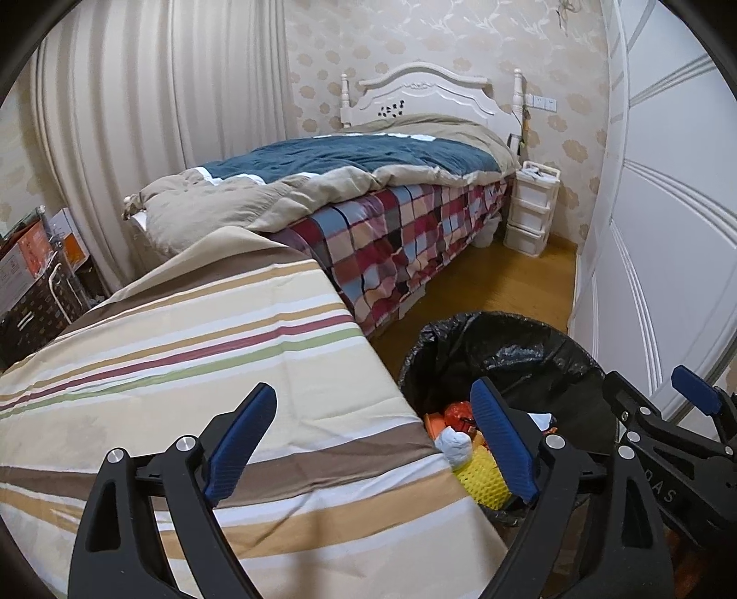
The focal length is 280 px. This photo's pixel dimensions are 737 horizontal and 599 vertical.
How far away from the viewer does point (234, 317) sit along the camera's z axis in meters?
0.268

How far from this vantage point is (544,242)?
1648 mm

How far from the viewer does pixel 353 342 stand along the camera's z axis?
0.238 metres

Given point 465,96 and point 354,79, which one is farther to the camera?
point 354,79

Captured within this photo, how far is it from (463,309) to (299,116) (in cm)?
224.0

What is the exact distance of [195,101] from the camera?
1.258 metres

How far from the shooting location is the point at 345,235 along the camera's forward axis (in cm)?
57.7

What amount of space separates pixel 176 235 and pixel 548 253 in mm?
2044

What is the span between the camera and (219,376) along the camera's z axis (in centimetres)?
21.0

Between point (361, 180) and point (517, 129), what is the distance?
1617 millimetres

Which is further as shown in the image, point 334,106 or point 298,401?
point 334,106

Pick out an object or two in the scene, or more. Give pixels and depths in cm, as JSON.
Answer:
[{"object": "striped cloth-covered counter", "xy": [207, 341], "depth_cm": 24.2}]

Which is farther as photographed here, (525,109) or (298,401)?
(525,109)

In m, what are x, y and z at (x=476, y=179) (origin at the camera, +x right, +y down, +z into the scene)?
(0.436, -0.531, 1.010)

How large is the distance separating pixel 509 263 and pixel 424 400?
4.886 feet

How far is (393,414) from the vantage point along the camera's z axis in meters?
0.182

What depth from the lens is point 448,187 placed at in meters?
0.915

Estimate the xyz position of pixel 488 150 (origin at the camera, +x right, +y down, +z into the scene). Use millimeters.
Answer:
(652, -874, 1277)
